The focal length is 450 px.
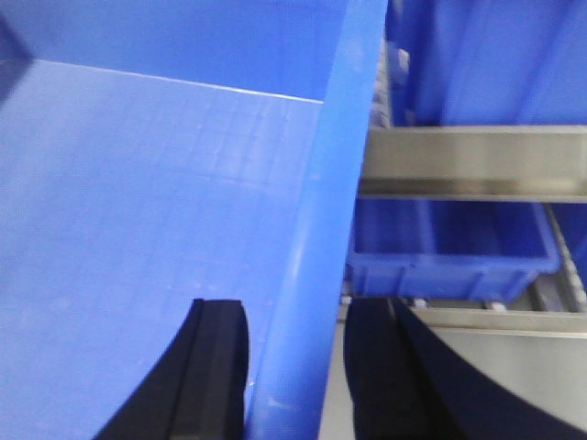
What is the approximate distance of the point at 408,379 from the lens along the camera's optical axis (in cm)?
8.2

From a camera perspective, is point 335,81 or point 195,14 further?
point 195,14

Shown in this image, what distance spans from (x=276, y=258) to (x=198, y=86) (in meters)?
0.17

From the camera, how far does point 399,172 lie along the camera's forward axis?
458 millimetres

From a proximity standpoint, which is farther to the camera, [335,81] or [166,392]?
[335,81]

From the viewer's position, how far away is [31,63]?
389mm

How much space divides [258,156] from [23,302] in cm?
17.5

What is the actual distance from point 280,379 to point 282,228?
186 millimetres

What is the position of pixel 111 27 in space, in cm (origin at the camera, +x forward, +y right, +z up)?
(33.5, -13.4, 13.1)

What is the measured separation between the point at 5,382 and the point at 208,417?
23.3 centimetres

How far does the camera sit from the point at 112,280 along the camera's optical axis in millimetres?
284

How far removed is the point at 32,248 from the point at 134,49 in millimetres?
166

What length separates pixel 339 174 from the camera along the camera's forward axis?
16.9 cm

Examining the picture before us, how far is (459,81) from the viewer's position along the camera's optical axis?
38.6 cm

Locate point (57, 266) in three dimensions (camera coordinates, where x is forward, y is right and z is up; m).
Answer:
(0.290, -0.150, -0.039)

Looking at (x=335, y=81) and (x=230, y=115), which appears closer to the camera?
(x=335, y=81)

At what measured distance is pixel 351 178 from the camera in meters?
0.17

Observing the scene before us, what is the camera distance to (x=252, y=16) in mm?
304

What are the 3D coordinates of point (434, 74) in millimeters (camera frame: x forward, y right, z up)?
(390, 121, 112)

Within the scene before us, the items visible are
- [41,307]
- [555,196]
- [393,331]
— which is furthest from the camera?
[555,196]

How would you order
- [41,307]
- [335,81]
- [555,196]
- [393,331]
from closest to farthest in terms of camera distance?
[393,331], [335,81], [41,307], [555,196]

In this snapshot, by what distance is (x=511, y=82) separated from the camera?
384 millimetres

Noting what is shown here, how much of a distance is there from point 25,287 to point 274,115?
20.5 cm
